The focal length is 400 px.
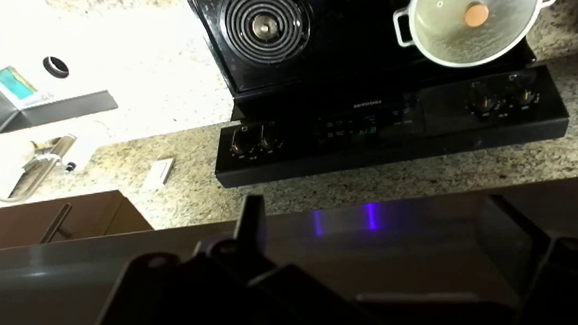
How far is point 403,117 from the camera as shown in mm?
874

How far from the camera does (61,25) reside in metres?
1.113

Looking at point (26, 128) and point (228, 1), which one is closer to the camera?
point (228, 1)

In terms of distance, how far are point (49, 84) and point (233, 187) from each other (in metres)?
0.893

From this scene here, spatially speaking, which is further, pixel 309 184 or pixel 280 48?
pixel 280 48

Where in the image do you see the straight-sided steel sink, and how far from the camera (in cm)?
[70, 108], 139.2 cm

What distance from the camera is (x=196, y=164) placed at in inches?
44.53

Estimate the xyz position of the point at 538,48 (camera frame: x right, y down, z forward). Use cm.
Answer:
(65.3, -29.8, 102.9)

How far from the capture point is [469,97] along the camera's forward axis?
0.851m

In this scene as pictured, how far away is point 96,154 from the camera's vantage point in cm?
134.1

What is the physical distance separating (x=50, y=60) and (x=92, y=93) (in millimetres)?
158

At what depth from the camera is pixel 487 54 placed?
0.835 metres

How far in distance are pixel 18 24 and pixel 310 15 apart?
0.959m

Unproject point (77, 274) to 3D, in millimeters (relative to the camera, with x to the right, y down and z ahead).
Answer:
(-170, 90, 322)

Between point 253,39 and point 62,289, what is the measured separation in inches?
32.01

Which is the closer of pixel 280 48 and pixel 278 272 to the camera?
pixel 278 272

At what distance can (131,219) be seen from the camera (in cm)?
63.7

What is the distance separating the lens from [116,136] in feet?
4.447
